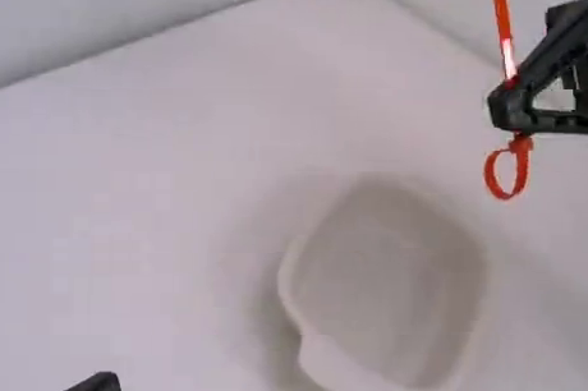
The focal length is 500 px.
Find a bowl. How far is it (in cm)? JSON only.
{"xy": [382, 293], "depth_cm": 39.3}
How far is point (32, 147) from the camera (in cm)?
34.8
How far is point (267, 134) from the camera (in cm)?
47.1
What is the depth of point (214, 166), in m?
0.412
